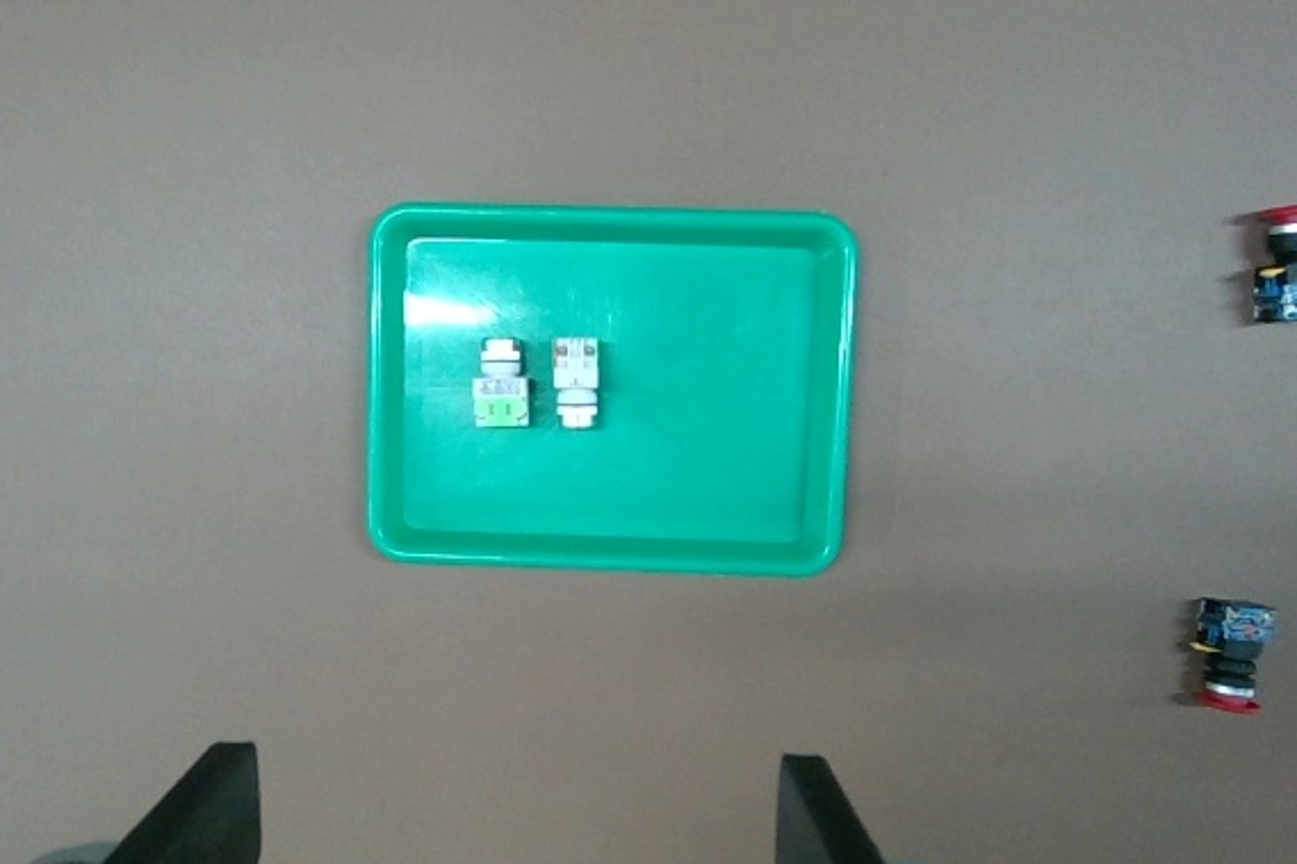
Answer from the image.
- I'm about to grab the green tray at (716, 311). How wide is it (inches)? No need to be exact.
- roughly 13 inches
